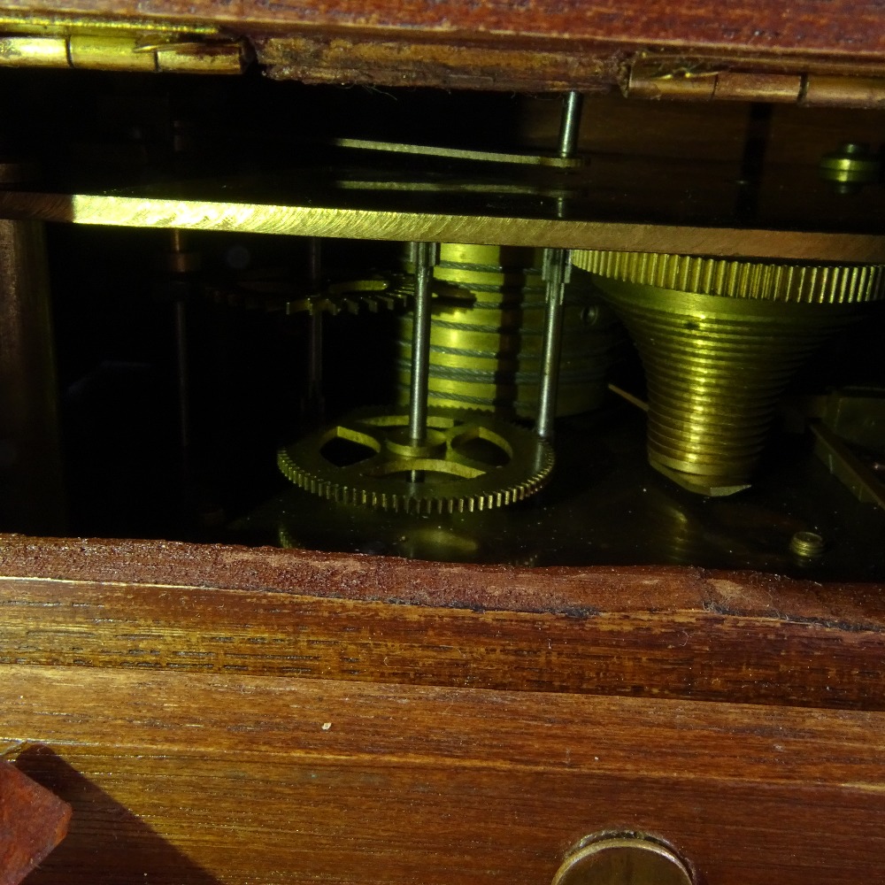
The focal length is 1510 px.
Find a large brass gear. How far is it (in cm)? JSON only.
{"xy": [420, 468], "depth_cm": 24.5}
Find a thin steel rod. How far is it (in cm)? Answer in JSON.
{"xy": [556, 287], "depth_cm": 24.8}
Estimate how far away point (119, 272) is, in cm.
28.1
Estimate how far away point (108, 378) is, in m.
0.28
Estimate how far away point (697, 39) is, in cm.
16.4
